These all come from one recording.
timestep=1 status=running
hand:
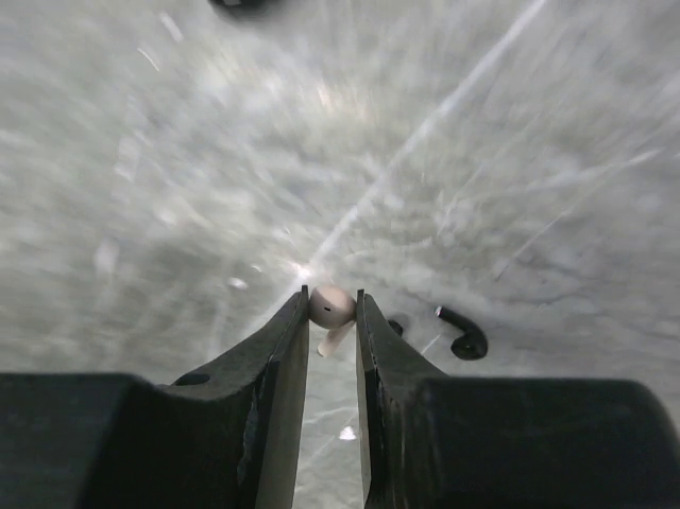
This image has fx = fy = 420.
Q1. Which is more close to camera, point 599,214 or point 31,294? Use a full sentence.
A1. Looking at point 599,214 and point 31,294, what sits nearer the lens is point 599,214.

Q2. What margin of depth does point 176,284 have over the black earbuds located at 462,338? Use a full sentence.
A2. Seen from the camera, point 176,284 lies further off than the black earbuds located at 462,338 by about 3.5 cm.

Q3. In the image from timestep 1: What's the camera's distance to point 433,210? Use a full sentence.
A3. From where the picture was taken, point 433,210 is about 20.7 cm away.

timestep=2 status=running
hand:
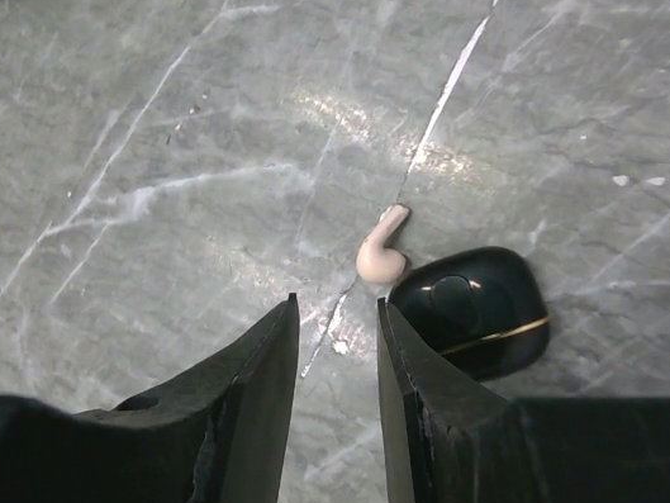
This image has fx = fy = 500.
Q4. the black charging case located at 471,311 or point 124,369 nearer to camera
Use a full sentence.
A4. Looking at the black charging case located at 471,311 and point 124,369, what sits nearer the lens is the black charging case located at 471,311.

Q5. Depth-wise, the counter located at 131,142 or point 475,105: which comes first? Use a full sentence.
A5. Comparing how far the counter located at 131,142 and point 475,105 are from the camera, the nearer is point 475,105.

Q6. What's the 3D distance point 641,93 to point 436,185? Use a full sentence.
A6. The real-world distance between point 641,93 and point 436,185 is approximately 7.5 cm.

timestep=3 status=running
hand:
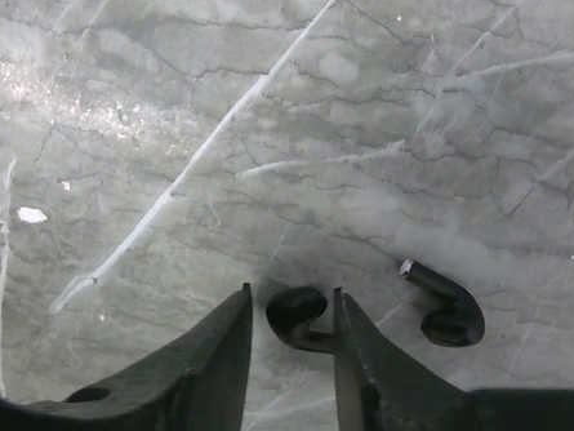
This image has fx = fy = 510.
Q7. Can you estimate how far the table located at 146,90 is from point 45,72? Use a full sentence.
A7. The direct distance between point 45,72 and the table located at 146,90 works out to 2.7 cm.

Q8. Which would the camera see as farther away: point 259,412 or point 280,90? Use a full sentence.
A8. Of point 259,412 and point 280,90, the one sitting further away is point 259,412.

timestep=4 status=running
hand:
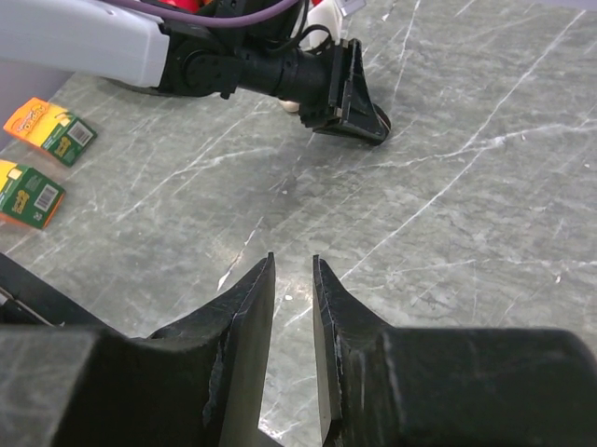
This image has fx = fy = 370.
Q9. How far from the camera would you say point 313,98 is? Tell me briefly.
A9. Measured from the camera, point 313,98 is 42.2 cm away.

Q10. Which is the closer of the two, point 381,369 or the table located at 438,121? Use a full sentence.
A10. Looking at point 381,369 and the table located at 438,121, what sits nearer the lens is point 381,369.

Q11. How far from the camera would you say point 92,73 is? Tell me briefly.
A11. The photo places point 92,73 at a depth of 29.0 cm.

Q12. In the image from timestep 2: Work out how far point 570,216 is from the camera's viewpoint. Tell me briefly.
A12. The photo places point 570,216 at a depth of 17.2 cm.

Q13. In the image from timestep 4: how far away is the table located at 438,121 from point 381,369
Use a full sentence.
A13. In the real scene, point 381,369 and the table located at 438,121 are separated by 51.2 cm, point to point.

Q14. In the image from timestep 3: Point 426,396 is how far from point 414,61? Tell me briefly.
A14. As the crow flies, point 414,61 to point 426,396 is 8.9 cm.

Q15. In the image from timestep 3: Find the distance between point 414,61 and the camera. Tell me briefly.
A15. Point 414,61 lies at roughly 13.1 cm from the camera.

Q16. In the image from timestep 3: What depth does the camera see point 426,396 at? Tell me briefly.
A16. Point 426,396 lies at roughly 7.3 cm from the camera.

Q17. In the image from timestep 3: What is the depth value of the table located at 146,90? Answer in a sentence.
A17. The distance from the camera to the table located at 146,90 comes out to 13.8 cm.

